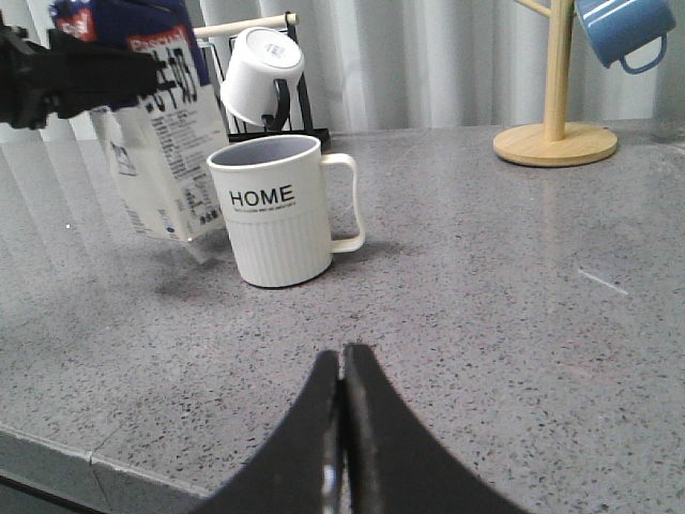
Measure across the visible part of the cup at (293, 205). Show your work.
True size: about 11.1 cm
Edge pixels: (274, 136), (314, 276)
Size in the image = sqrt((314 - 274)^2 + (276 - 136)^2) = 146 px
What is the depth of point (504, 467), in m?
0.226
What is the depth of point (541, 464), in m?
0.225
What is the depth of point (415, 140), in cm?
71.1
